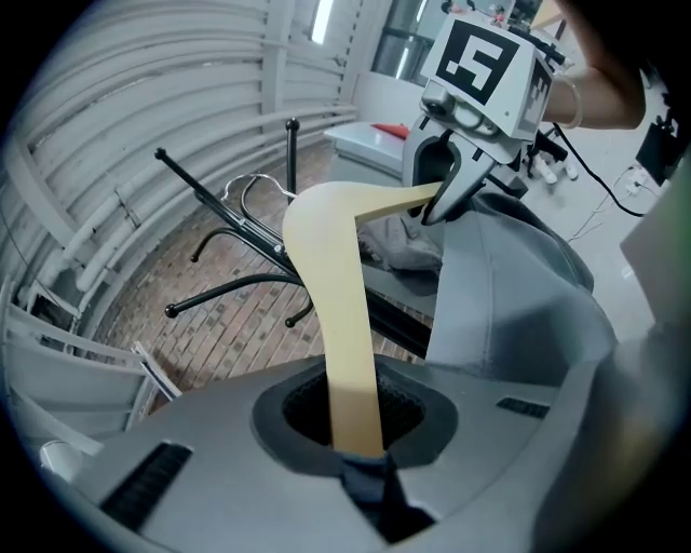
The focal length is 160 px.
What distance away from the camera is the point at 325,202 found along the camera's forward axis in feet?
0.380

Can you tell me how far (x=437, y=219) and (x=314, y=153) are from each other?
203.2cm

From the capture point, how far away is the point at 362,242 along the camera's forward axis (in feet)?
1.029

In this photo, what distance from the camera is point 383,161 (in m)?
0.327

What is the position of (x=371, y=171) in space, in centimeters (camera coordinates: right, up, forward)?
(6.1, 26.0, 36.7)

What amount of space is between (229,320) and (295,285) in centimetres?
34.1

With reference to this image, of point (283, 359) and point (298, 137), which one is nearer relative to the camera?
point (283, 359)

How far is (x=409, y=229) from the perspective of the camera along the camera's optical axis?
0.305 metres

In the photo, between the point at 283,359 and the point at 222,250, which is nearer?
the point at 283,359

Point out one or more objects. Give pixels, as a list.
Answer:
- rack (232, 232)

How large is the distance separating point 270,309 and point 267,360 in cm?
21.9

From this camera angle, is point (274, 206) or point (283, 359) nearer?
point (283, 359)

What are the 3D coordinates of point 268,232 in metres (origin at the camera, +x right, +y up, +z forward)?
(-0.134, 0.071, 0.256)

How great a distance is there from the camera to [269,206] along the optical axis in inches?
39.89

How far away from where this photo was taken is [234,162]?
37.19 inches

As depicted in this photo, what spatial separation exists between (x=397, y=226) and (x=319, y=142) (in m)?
2.418

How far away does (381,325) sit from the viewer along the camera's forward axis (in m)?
0.246

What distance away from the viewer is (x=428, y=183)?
0.554 ft
